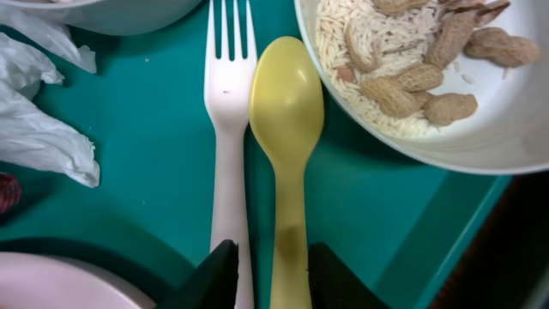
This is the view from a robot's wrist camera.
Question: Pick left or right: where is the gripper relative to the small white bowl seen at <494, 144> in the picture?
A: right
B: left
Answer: B

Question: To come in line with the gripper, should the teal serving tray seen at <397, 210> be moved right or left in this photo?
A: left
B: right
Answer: A

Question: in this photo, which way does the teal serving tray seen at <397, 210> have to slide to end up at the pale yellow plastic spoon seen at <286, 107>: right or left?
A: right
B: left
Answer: B

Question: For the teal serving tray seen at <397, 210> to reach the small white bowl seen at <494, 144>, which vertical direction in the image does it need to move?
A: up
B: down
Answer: A

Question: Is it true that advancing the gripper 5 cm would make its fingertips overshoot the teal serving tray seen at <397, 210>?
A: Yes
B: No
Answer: A

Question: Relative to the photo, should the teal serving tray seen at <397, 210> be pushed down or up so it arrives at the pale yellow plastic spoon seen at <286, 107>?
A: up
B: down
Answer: A

